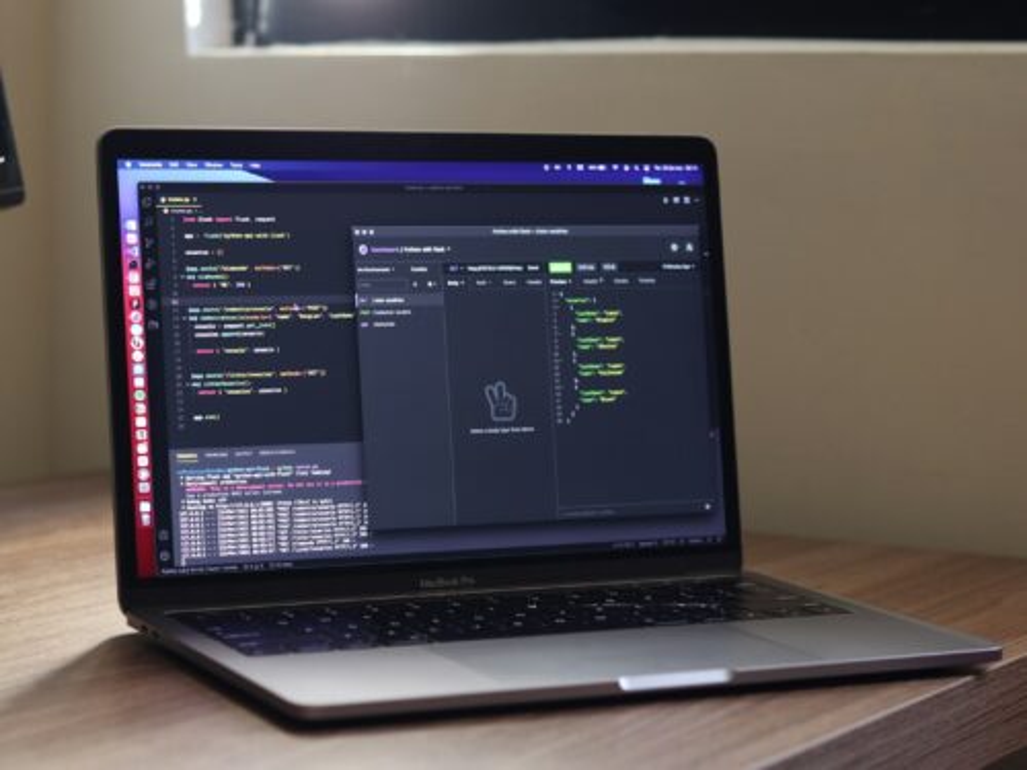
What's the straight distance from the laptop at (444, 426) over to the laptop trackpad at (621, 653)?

approx. 0.17 m

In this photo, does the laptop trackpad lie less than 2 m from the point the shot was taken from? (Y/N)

Y

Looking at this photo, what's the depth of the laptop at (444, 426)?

approx. 1.27 m

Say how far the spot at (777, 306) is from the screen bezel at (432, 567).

approx. 0.32 m

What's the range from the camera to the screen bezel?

approx. 1.26 m

